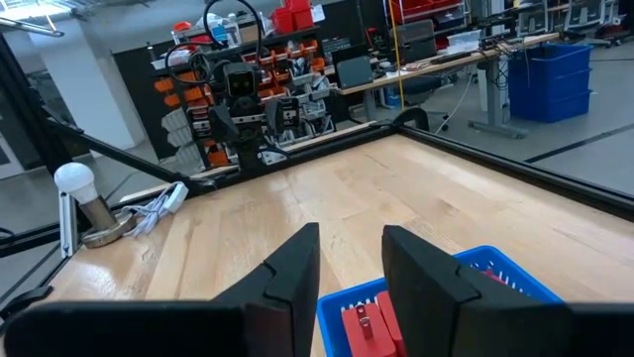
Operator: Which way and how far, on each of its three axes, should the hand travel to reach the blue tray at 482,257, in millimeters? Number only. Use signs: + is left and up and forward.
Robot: (-121, -92, +122)
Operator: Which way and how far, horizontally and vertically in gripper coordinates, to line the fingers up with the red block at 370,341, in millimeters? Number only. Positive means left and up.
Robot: (-23, -114)
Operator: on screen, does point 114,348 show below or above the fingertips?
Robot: below
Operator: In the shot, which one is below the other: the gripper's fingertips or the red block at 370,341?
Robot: the red block at 370,341
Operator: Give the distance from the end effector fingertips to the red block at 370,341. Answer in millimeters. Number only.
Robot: 131
